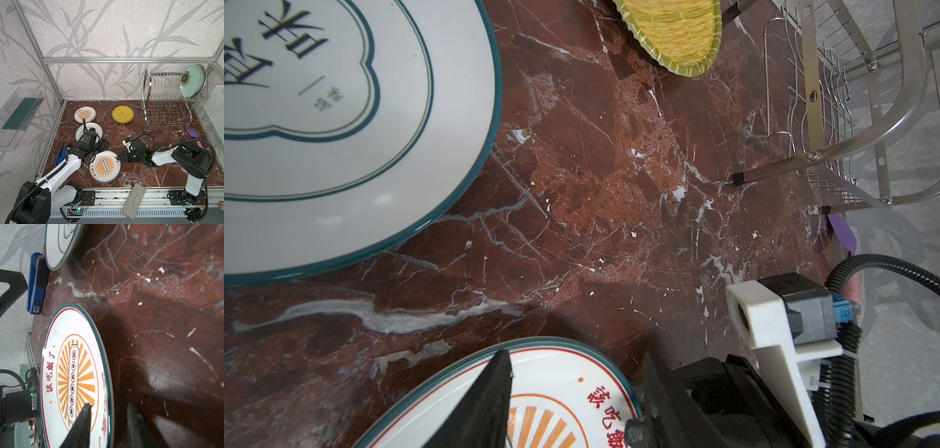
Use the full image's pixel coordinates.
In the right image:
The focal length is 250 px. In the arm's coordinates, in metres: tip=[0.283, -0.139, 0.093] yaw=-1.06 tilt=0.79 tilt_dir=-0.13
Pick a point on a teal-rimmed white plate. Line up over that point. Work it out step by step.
Teal-rimmed white plate: at (340, 116)
Going straight down, the gripper lands at: (510, 321)
Error right in the image ~ -0.093 m
Error up in the image ~ 0.105 m
Image right, in the arm's axes = (cos(yaw), sin(yaw)) = (cos(-1.06), sin(-1.06)) = (0.489, -0.872)
Image up, in the arm's axes = (-sin(yaw), cos(yaw)) = (0.872, 0.489)
Move = error right * image right + error up * image up = -0.093 * (0.489, -0.872) + 0.105 * (0.872, 0.489) = (0.046, 0.132) m
New position = tip + move = (0.283, -0.139) + (0.046, 0.132) = (0.329, -0.007) m
Distance to move = sqrt(0.046**2 + 0.132**2) = 0.140 m
Lined up already (within 0.02 m)? 0.140 >= 0.02, so no
